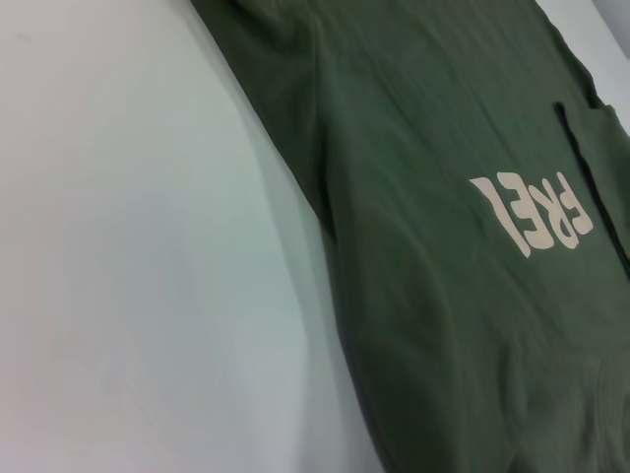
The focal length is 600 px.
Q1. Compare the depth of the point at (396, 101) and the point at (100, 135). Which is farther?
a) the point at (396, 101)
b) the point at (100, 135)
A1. a)

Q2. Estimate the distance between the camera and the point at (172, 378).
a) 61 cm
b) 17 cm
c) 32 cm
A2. b)

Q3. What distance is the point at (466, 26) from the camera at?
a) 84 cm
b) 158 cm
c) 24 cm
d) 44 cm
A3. d)

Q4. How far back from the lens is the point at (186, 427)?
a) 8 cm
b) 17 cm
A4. b)

